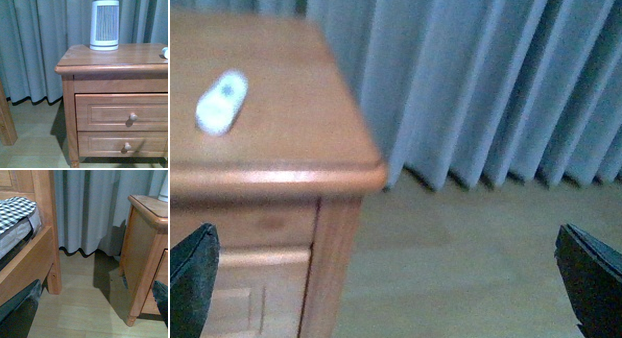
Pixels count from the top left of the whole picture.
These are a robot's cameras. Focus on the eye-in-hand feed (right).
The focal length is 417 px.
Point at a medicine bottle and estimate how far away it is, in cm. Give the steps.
Pixel: (220, 101)
Edges: (206, 91), (238, 112)
Size in the image = sqrt((238 - 206)^2 + (112 - 91)^2) = 38 px
Real size ≈ 3.0 cm
Depth = focal length * real size / size in the image = 417 * 3.0 / 38 = 32.9 cm
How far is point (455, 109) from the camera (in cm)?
101.4
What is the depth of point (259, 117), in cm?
37.9
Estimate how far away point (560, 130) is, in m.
1.18
